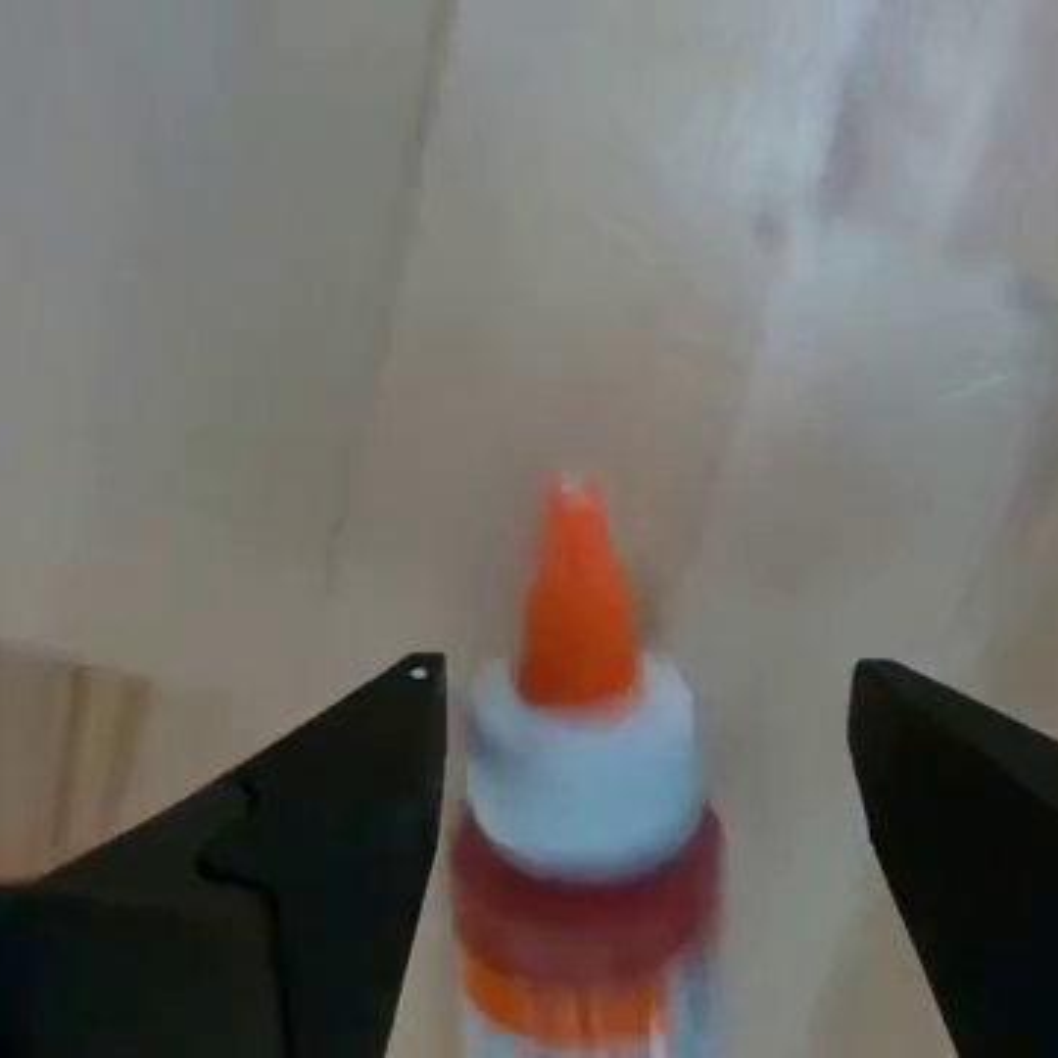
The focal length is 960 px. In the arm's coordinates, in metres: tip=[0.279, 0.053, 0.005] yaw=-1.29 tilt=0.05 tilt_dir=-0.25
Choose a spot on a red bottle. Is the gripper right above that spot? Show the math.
Red bottle: pixel (583, 824)
Going straight down, the gripper lands at: (644, 643)
Offset right in the picture ≈ -0.008 m
Offset up in the picture ≈ -0.016 m
Picture right, in the arm's axes = (cos(yaw), sin(yaw)) = (cos(-1.29), sin(-1.29)) = (0.277, -0.961)
Picture up, in the arm's axes = (-sin(yaw), cos(yaw)) = (0.961, 0.277)
Move = offset right × picture right + offset up × picture up = -0.008 × (0.277, -0.961) + (-0.016) × (0.961, 0.277) = (-0.018, 0.003) m
Goal = tip + move = (0.279, 0.053) + (-0.018, 0.003) = (0.261, 0.056) m
Length of the move = √((-0.018)² + 0.003²) = 0.018 m
Lined up (within 0.02 m)? 0.018 < 0.02, so yes
